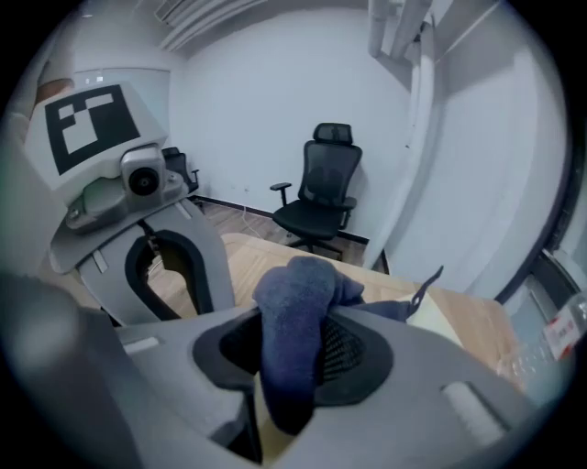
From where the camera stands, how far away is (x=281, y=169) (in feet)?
4.96

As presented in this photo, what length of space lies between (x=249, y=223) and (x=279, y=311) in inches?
73.08

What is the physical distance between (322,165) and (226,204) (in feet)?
5.52

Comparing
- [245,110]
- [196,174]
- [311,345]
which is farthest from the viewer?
[196,174]

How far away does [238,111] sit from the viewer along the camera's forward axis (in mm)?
1279

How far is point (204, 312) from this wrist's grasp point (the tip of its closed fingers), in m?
0.06

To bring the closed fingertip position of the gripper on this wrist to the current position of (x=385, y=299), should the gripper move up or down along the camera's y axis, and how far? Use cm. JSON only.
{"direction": "down", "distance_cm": 5.4}

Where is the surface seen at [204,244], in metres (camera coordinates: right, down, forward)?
(-0.063, 0.008, 0.087)

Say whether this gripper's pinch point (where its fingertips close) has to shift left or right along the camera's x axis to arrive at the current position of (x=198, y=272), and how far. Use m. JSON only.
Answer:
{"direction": "left", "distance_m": 0.054}

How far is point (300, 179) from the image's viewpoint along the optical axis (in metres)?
1.50

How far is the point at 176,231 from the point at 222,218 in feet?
6.67

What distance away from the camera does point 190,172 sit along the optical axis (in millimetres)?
2028

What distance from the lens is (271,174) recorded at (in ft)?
5.23

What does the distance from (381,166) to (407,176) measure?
1.610 ft

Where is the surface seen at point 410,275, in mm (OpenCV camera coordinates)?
(807, 291, 770)

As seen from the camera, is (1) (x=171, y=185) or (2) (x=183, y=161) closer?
(1) (x=171, y=185)

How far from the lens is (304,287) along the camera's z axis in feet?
0.25

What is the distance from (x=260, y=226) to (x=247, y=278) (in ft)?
5.25

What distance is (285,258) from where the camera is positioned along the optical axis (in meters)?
0.26

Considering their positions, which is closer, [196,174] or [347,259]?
[347,259]

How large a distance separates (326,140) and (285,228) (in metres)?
0.85

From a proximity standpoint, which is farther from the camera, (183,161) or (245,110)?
(183,161)

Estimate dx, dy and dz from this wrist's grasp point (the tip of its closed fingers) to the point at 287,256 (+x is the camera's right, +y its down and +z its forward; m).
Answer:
(-0.005, -0.010, 0.156)

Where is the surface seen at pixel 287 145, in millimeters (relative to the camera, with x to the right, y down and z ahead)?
(-70, -954, 1342)

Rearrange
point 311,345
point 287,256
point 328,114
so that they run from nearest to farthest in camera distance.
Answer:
point 311,345 < point 287,256 < point 328,114

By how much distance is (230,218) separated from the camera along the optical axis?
73.89 inches

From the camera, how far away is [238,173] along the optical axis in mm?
1734
